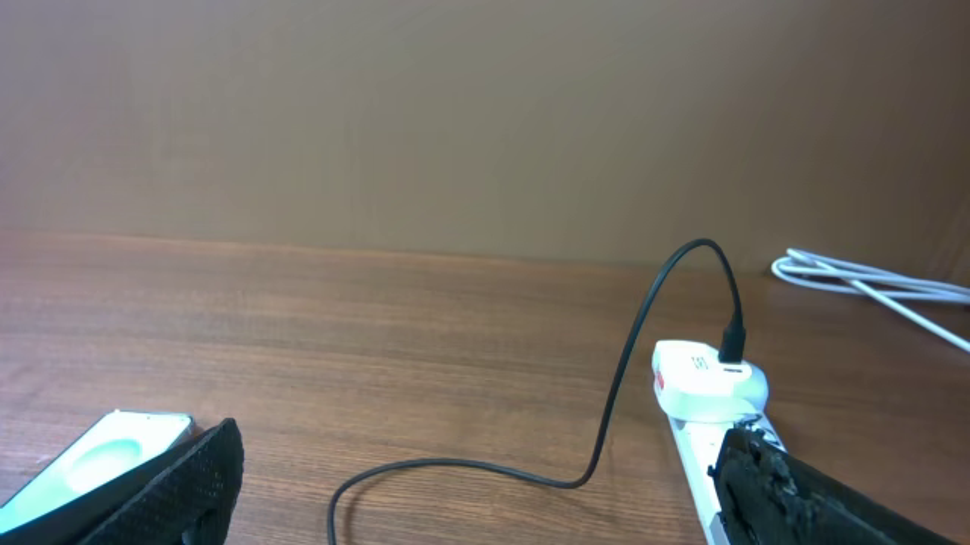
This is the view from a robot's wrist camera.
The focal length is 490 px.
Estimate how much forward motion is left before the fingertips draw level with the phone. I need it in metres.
around 0.181 m

